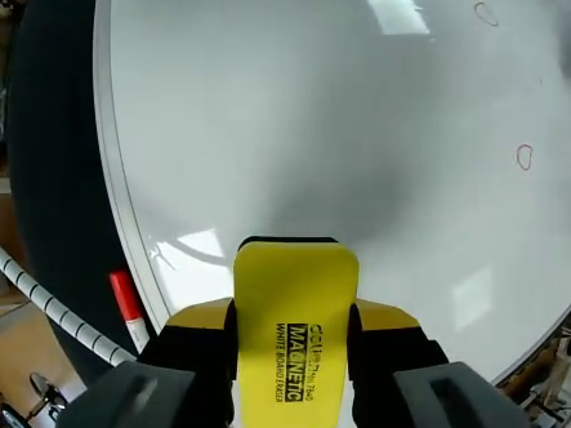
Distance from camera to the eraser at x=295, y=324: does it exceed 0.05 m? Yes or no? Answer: yes
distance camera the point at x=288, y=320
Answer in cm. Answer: 9.6 cm
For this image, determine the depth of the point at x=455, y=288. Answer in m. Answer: 0.190 m
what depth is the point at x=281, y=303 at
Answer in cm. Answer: 9.6 cm
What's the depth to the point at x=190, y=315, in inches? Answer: 3.5 in
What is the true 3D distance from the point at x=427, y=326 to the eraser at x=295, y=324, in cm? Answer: 15.8 cm
